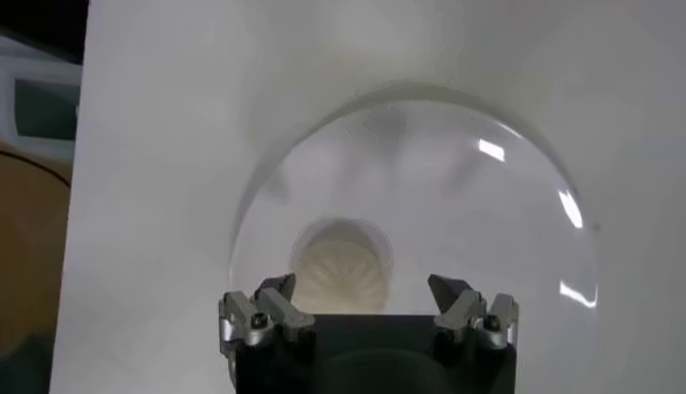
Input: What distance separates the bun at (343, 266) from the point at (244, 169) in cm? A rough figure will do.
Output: ~12 cm
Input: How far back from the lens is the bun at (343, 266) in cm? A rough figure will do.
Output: ~30 cm
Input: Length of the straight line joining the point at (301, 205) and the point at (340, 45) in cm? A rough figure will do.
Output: ~14 cm
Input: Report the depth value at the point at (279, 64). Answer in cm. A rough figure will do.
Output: ~30 cm
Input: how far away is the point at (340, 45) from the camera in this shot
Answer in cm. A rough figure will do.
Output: ~31 cm
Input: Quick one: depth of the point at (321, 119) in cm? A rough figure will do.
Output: ~31 cm
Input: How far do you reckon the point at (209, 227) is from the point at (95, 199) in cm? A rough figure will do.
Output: ~10 cm
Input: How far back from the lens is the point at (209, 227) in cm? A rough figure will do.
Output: ~30 cm
